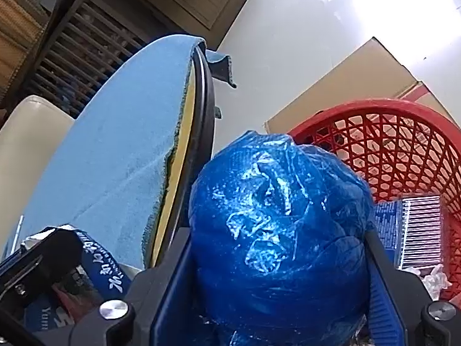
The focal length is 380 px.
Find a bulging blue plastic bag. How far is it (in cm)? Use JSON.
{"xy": [281, 215], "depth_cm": 9.9}
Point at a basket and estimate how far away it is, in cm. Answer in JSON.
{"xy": [405, 148], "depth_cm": 31.7}
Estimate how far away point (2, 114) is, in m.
3.41
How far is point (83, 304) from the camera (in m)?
0.16
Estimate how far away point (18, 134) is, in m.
1.04
